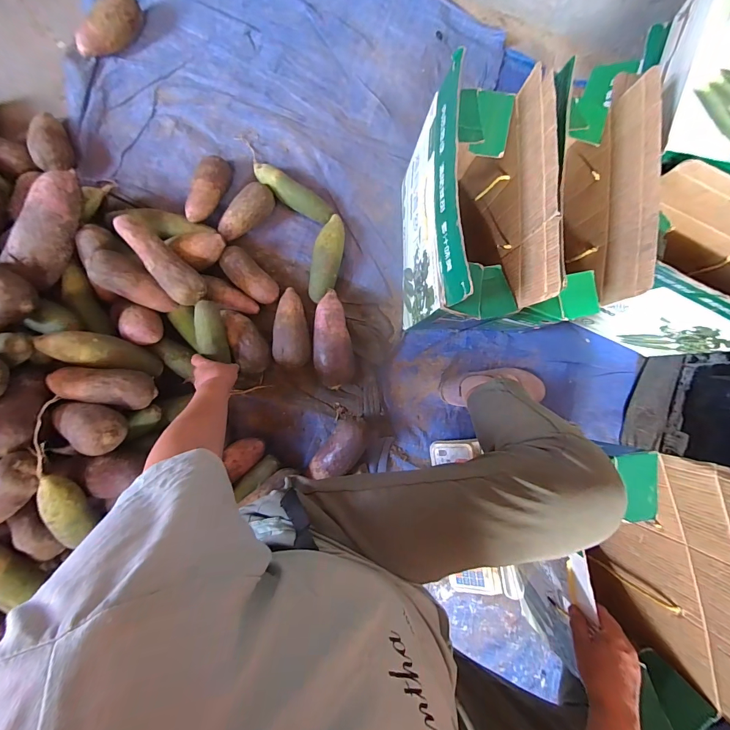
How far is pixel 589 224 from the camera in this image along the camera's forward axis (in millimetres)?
637

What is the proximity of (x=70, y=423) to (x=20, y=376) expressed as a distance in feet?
0.38

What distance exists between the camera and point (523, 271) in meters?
0.56

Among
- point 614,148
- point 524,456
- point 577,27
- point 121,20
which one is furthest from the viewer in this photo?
point 577,27

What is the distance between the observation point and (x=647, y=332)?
74.4 centimetres

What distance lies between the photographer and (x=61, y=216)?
1.955 feet

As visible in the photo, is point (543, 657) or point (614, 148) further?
point (543, 657)

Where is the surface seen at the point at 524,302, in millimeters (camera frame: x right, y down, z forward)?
(250, -97, 552)

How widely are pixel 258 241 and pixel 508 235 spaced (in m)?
0.52

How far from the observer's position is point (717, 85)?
1.674 ft

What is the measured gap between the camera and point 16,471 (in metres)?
0.48

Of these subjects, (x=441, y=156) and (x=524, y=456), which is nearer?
(x=524, y=456)

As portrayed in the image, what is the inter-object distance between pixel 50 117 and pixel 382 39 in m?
0.72

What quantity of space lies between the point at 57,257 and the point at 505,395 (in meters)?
0.80

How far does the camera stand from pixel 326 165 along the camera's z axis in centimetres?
80.1

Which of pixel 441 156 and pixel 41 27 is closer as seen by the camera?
pixel 441 156

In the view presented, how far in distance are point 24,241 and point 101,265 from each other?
0.12 m

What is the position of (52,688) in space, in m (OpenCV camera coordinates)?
(-0.104, 0.108, 0.118)

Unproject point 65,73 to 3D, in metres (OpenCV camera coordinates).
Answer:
(-0.618, -0.602, 0.730)

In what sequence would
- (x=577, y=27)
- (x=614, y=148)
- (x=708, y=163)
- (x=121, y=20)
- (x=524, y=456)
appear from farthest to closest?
(x=577, y=27) → (x=121, y=20) → (x=614, y=148) → (x=708, y=163) → (x=524, y=456)

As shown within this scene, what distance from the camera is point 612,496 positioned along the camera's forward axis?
0.35m

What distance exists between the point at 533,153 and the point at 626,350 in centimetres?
58.4

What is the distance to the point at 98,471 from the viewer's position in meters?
0.54
